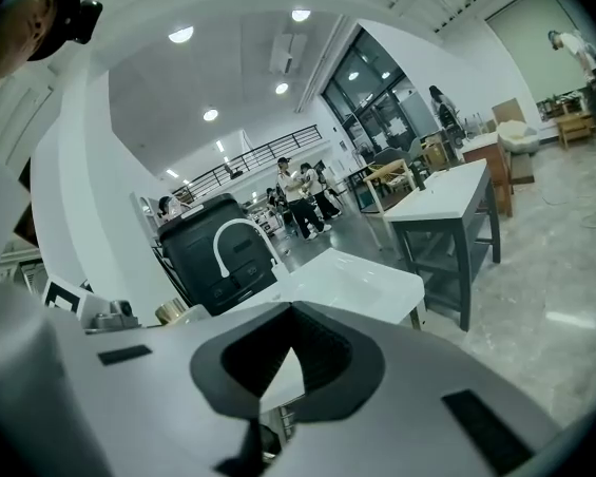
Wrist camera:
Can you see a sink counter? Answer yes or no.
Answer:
Yes.
